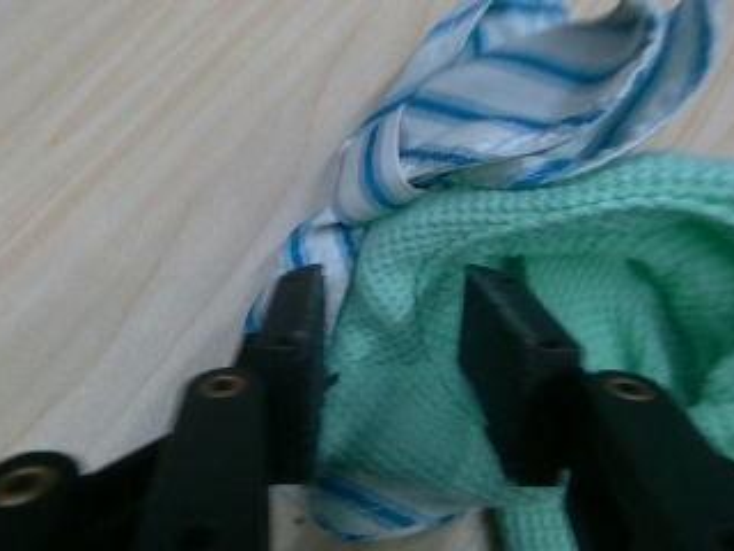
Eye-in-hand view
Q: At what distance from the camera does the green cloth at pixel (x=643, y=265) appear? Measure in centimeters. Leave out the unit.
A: 10.1
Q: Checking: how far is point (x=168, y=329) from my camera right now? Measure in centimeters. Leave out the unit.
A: 12.5
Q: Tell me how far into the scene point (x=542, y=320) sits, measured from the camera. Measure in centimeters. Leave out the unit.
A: 7.7
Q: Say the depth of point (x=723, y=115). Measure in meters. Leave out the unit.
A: 0.152
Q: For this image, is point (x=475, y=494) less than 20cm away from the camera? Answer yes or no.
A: yes
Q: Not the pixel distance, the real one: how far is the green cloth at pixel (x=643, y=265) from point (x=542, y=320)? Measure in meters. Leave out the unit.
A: 0.039
